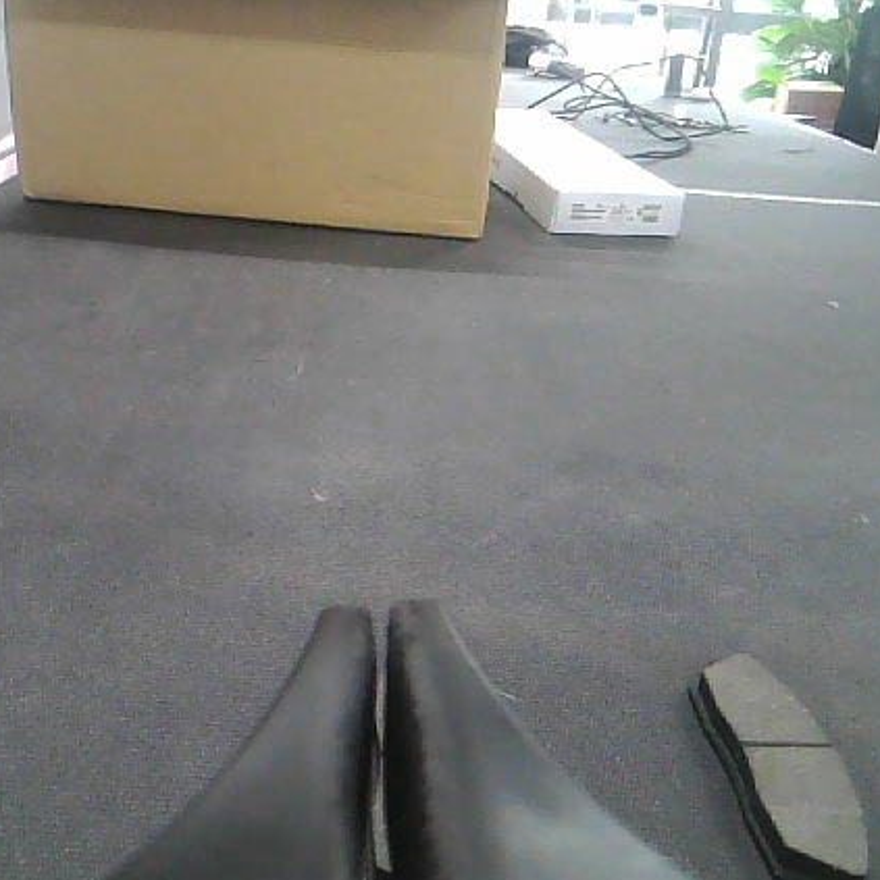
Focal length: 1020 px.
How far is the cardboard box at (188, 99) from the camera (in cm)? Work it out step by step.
Actual span: about 45.1 cm
Edges: (13, 99), (496, 99)
Span in the image = 496 - 13 = 483 px
Distance = focal length * actual span / span in the image = 1020 * 45.1 / 483 = 95.2 cm
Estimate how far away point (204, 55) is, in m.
0.94
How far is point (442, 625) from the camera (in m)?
0.11
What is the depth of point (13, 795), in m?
0.32
